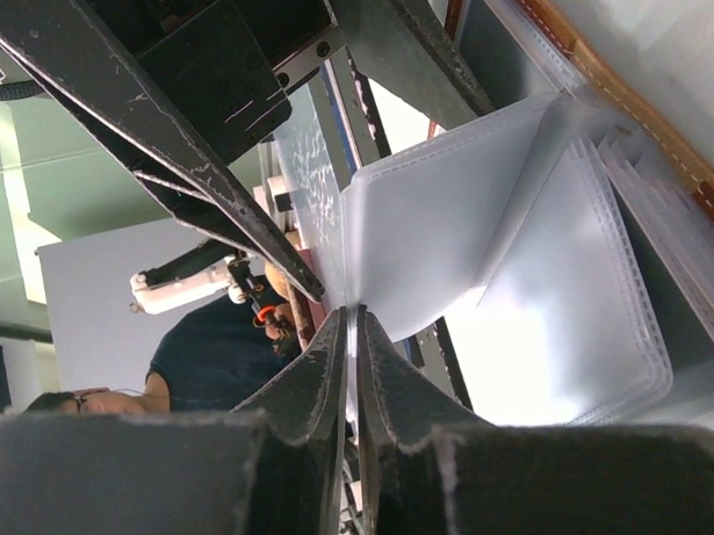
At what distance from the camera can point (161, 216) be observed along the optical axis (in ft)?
6.76

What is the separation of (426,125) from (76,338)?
2.06 metres

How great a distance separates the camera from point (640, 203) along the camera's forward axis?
9.4 cm

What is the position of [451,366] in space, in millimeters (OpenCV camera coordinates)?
(50, 52, 265)

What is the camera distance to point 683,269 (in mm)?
85

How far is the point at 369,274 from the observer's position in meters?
0.14

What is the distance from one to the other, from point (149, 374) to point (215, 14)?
1.14 m

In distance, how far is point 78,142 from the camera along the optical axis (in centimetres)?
151.7

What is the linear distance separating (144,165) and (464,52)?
110 millimetres

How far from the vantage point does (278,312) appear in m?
1.01

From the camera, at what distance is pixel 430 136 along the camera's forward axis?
8.32 inches

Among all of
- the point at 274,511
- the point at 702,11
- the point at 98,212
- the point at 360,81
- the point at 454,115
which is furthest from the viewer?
the point at 98,212

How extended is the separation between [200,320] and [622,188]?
1.25 m

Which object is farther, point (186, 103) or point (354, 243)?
point (186, 103)

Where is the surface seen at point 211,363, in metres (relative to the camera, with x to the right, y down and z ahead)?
(-0.337, 0.224, 1.163)

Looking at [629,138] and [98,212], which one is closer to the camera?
[629,138]

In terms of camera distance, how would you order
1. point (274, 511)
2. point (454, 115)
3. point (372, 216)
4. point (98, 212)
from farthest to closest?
point (98, 212) → point (454, 115) → point (372, 216) → point (274, 511)

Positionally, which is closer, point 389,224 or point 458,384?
point 389,224

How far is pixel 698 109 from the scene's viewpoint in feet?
0.30

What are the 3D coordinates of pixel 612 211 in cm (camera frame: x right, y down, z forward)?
(5.3, -1.2, 10.4)

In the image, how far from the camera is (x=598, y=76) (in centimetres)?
11.1

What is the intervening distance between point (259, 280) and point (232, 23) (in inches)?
34.02

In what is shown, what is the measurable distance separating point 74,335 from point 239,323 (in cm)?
107.2
